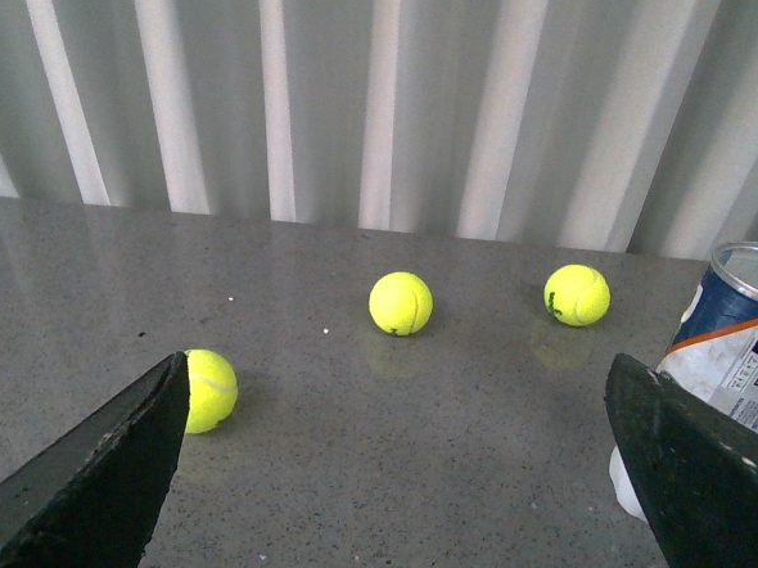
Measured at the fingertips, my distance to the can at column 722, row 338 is 0.288 m.
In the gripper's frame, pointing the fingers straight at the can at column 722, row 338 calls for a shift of 0.211 m right and 0.115 m down.
